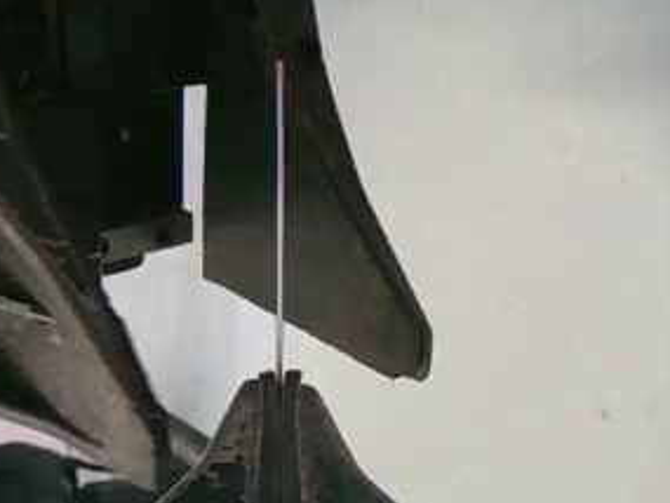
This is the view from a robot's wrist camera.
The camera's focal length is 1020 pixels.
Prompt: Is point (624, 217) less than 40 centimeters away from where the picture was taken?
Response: yes

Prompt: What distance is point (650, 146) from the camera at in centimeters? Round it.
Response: Depth: 32 centimeters.

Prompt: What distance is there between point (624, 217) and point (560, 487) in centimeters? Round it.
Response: About 9 centimeters, straight-line.

